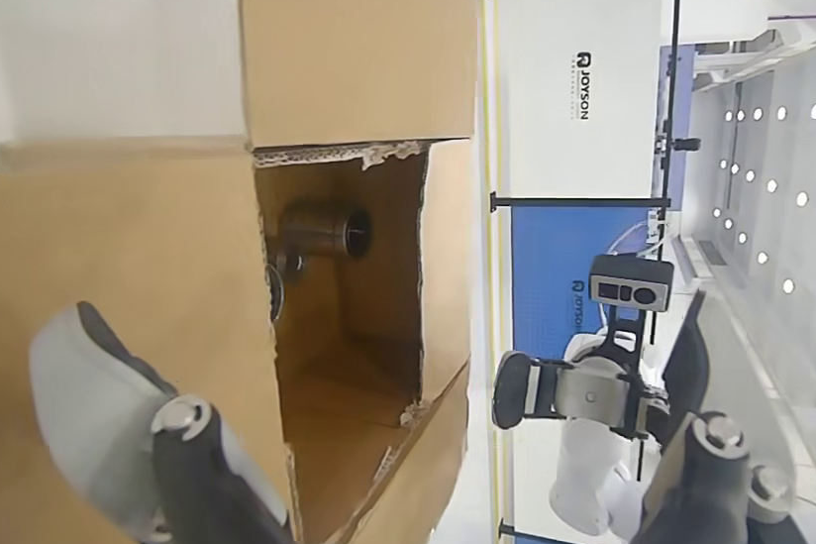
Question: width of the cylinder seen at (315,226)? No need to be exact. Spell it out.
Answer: five centimetres

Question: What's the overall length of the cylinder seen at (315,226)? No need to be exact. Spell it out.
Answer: eight centimetres

